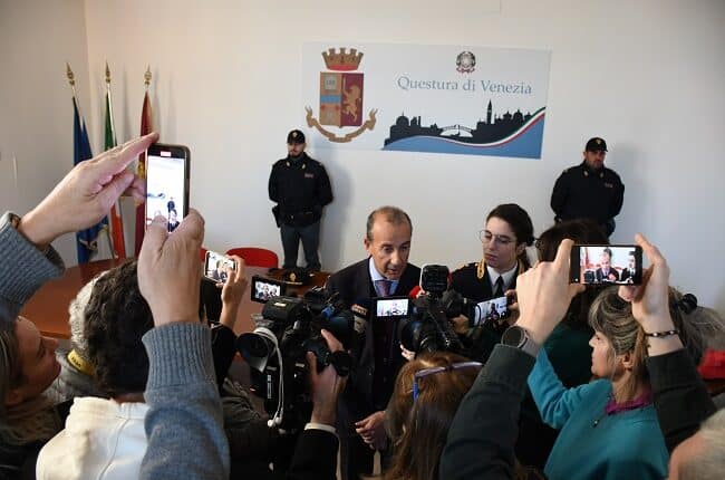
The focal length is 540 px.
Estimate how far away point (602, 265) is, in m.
0.976
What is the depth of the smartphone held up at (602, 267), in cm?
98.0
